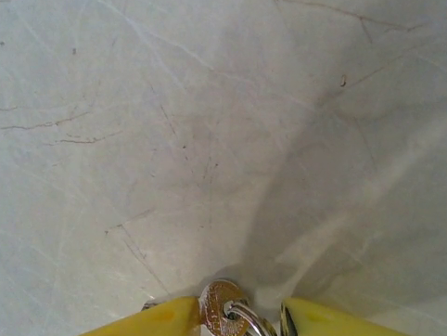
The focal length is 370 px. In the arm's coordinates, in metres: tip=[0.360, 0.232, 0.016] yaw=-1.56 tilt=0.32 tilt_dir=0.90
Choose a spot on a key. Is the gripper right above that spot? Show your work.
Key: at (220, 311)
Going straight down, the gripper lands at: (239, 316)
Error right in the image ≈ -0.005 m
Error up in the image ≈ 0.001 m
Image right, in the arm's axes = (cos(yaw), sin(yaw)) = (cos(-1.56), sin(-1.56)) = (0.011, -1.000)
Image up, in the arm's axes = (-sin(yaw), cos(yaw)) = (1.000, 0.011)
Move = error right × image right + error up × image up = -0.005 × (0.011, -1.000) + 0.001 × (1.000, 0.011) = (0.001, 0.005) m
New position = tip + move = (0.360, 0.232) + (0.001, 0.005) = (0.361, 0.237) m
Distance to move = √(0.001² + 0.005²) = 0.005 m
Lined up (within 0.02 m)? 0.005 < 0.02, so yes
